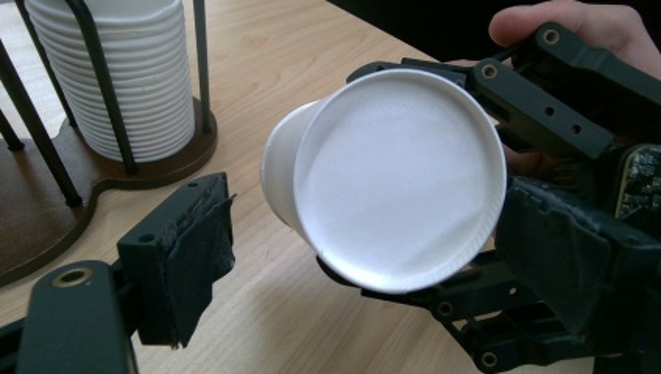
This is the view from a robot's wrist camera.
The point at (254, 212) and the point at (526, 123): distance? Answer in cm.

~18 centimeters

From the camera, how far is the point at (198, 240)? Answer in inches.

The camera is 4 inches from the point at (198, 240).

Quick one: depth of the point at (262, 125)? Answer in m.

0.31 meters from the camera.

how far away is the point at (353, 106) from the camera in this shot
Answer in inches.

The depth is 3 inches.

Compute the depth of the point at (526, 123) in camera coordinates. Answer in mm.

I'd say 107 millimeters.

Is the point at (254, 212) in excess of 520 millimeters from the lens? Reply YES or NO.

NO

